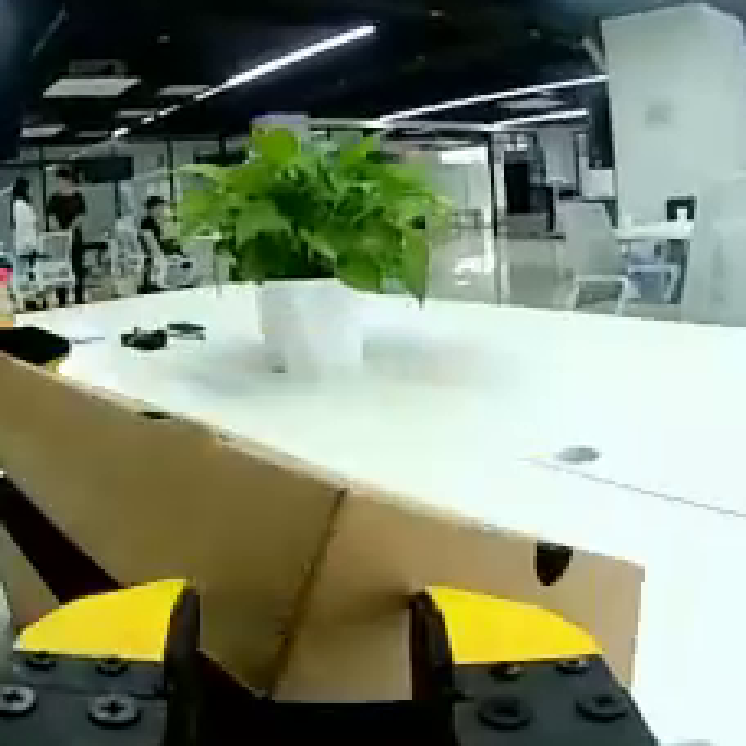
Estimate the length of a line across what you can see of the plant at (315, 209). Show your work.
Real size: about 36.0 cm
Edges: (181, 194), (444, 224)
Size in pixels = sqrt((444 - 181)^2 + (224 - 194)^2) = 265 px
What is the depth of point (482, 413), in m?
0.679
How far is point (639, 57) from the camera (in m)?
4.839
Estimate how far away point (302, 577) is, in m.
0.108
